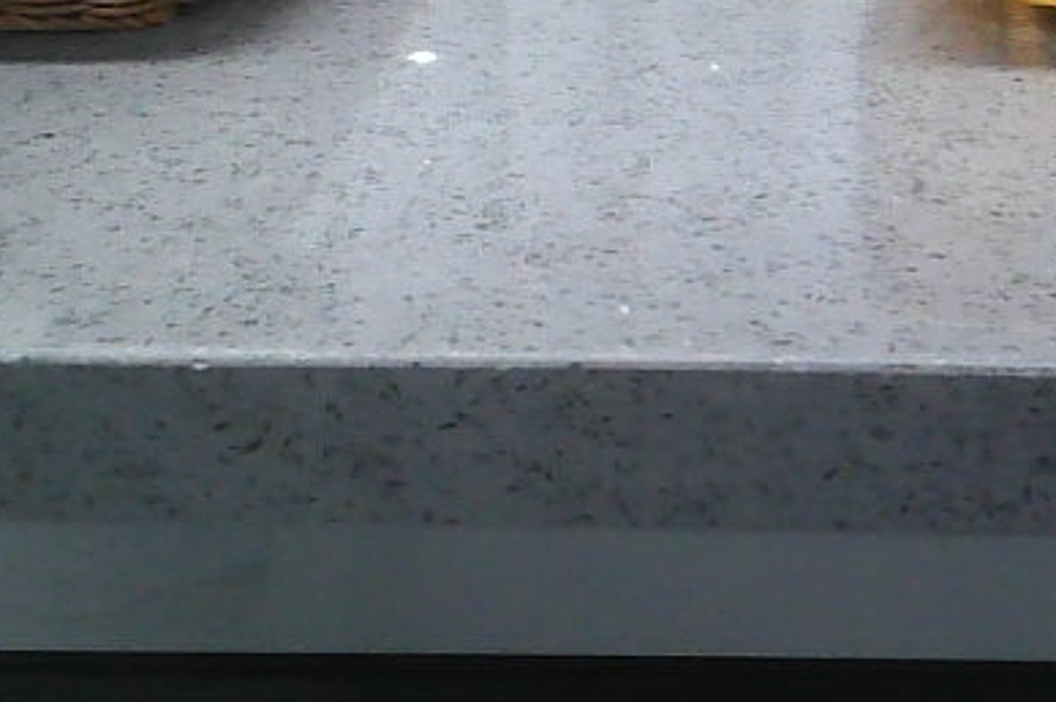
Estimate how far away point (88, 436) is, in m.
0.259
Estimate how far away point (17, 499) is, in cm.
26.4
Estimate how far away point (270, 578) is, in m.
0.296
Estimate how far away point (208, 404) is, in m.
0.255
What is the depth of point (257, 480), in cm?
26.2
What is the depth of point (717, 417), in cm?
25.4
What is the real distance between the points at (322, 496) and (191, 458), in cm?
2.6
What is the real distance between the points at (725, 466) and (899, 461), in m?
0.033
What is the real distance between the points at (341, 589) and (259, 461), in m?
0.052
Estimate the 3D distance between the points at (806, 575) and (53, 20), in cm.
28.0
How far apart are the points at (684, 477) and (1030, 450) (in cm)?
6.6
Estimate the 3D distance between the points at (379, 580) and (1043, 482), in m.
0.144
